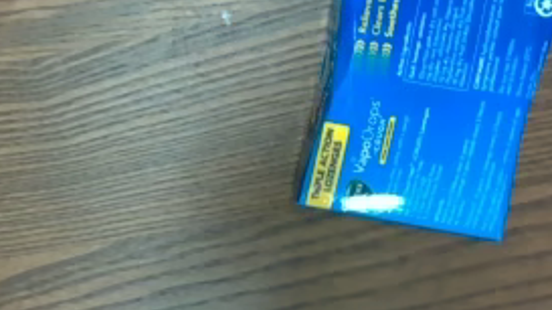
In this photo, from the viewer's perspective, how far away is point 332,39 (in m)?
0.28

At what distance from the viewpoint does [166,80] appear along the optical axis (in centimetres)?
29.2

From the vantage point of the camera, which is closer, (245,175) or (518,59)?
(518,59)

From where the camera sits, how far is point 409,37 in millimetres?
260

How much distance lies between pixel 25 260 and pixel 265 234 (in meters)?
0.12

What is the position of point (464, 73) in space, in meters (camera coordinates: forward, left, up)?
(0.262, -0.067, 0.030)

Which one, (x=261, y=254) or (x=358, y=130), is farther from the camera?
(x=261, y=254)

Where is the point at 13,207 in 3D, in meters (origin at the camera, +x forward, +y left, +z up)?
(0.296, 0.125, -0.025)

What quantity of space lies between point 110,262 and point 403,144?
14.1cm

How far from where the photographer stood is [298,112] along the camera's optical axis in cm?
29.7

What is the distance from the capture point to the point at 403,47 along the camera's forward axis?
260 millimetres

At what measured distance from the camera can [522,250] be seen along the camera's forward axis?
0.31m

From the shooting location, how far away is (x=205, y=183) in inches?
11.78

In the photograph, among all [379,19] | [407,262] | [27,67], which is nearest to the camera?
[379,19]

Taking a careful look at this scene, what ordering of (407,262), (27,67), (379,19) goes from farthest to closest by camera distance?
(407,262)
(27,67)
(379,19)

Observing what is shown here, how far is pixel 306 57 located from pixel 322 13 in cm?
2.0

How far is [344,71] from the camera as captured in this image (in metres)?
0.26

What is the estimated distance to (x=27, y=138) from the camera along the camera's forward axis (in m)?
0.29

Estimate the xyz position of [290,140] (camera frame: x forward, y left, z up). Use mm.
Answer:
(299, -5, 6)

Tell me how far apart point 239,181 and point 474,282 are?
4.37 inches

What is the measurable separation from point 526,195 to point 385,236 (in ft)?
0.20

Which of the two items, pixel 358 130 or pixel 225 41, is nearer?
pixel 358 130

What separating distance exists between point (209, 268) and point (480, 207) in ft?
0.38
